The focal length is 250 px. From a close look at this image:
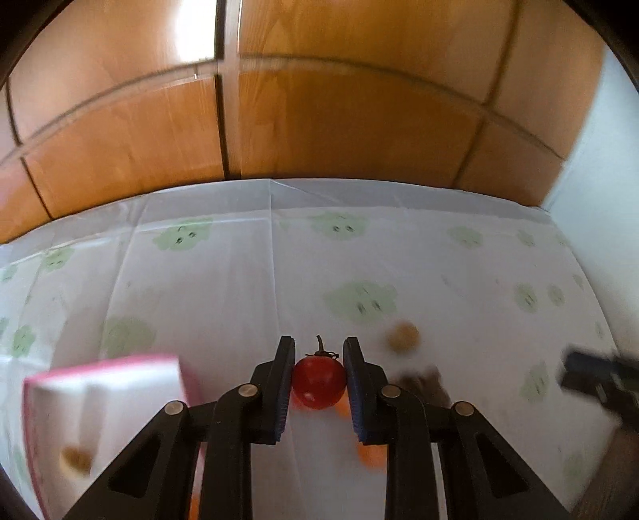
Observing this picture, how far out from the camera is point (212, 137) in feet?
0.83

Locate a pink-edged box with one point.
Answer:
(99,400)

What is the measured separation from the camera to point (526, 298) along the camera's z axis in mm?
241

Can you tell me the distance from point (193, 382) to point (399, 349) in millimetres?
154

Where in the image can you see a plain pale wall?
(598,179)

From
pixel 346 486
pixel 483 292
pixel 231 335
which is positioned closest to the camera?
pixel 346 486

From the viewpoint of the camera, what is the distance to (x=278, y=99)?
234 millimetres

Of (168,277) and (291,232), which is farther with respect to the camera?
(291,232)

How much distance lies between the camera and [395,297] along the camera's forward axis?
0.22 meters

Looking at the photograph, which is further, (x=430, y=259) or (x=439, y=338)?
(x=430, y=259)

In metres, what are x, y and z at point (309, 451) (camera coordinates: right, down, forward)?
(-0.005, 0.114, 0.132)

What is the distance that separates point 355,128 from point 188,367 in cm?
32.8

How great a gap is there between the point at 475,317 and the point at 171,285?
11.67 inches

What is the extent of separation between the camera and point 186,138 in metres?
0.24

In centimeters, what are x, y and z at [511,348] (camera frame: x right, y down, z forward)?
(21.0, 7.5, 19.5)

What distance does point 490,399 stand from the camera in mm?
162

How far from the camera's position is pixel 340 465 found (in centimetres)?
12.8

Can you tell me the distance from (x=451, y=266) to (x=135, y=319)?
32.4cm

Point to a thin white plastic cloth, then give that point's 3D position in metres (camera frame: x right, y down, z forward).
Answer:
[239,287], at (-0.065, 0.008, 0.200)

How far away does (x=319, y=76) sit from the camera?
21.6 centimetres
